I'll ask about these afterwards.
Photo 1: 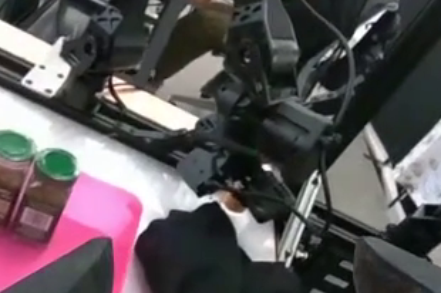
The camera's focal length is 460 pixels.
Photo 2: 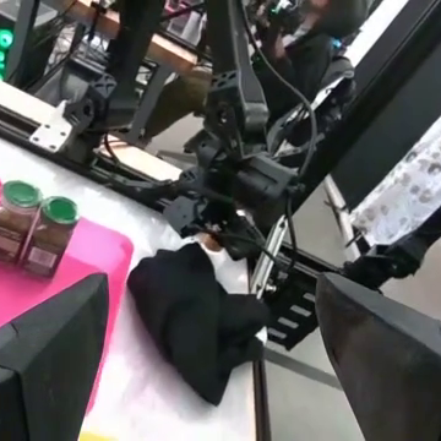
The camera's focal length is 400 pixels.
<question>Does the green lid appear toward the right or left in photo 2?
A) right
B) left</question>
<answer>B</answer>
